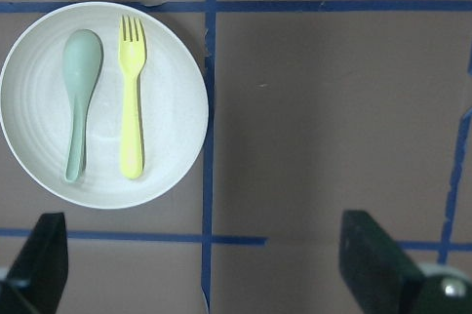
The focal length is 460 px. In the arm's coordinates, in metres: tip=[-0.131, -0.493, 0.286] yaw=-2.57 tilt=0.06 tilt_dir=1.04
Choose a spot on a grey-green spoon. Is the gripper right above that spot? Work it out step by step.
Grey-green spoon: at (82, 56)
Spot straight below the gripper: (204, 86)
Error right in the picture ≈ -0.113 m
Error up in the picture ≈ 0.029 m
Picture right, in the arm's axes = (cos(yaw), sin(yaw)) = (cos(-2.57), sin(-2.57)) = (-0.841, -0.541)
Picture up, in the arm's axes = (-sin(yaw), cos(yaw)) = (0.541, -0.841)
Move = error right × picture right + error up × picture up = -0.113 × (-0.841, -0.541) + 0.029 × (0.541, -0.841) = (0.111, 0.037) m
Target = tip + move = (-0.131, -0.493) + (0.111, 0.037) = (-0.020, -0.456) m
Distance to move = √(0.111² + 0.037²) = 0.117 m
Lined up (within 0.02 m)? 0.117 ≥ 0.02, so no
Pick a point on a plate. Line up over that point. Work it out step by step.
Plate: at (32, 101)
Spot straight below the gripper: (204, 86)
Error right in the picture ≈ -0.169 m
Error up in the picture ≈ -0.017 m
Picture right, in the arm's axes = (cos(yaw), sin(yaw)) = (cos(-2.57), sin(-2.57)) = (-0.841, -0.541)
Picture up, in the arm's axes = (-sin(yaw), cos(yaw)) = (0.541, -0.841)
Move = error right × picture right + error up × picture up = -0.169 × (-0.841, -0.541) + (-0.017) × (0.541, -0.841) = (0.133, 0.106) m
Target = tip + move = (-0.131, -0.493) + (0.133, 0.106) = (0.002, -0.387) m
Distance to move = √(0.133² + 0.106²) = 0.170 m
Already lined up (within 0.02 m)? 0.170 ≥ 0.02, so no
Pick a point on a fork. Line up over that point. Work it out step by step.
Fork: at (133, 48)
Spot straight below the gripper: (204, 86)
Error right in the picture ≈ -0.066 m
Error up in the picture ≈ 0.036 m
Picture right, in the arm's axes = (cos(yaw), sin(yaw)) = (cos(-2.57), sin(-2.57)) = (-0.841, -0.541)
Picture up, in the arm's axes = (-sin(yaw), cos(yaw)) = (0.541, -0.841)
Move = error right × picture right + error up × picture up = -0.066 × (-0.841, -0.541) + 0.036 × (0.541, -0.841) = (0.075, 0.005) m
Target = tip + move = (-0.131, -0.493) + (0.075, 0.005) = (-0.056, -0.488) m
Distance to move = √(0.075² + 0.005²) = 0.075 m
Already lined up (within 0.02 m)? 0.075 ≥ 0.02, so no
